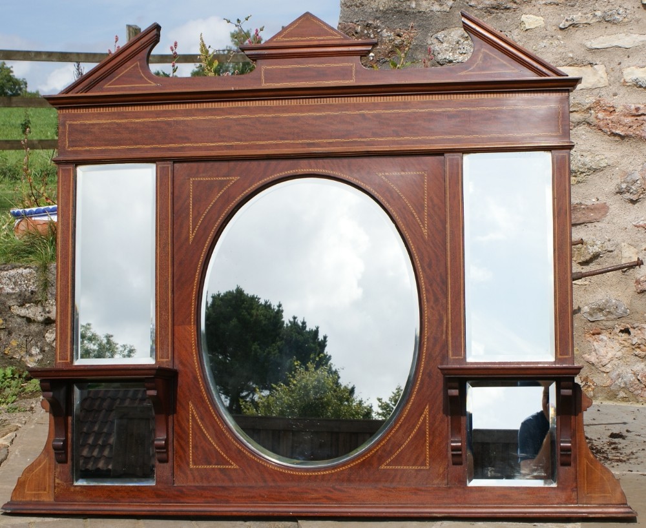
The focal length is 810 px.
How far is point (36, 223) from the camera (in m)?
5.059
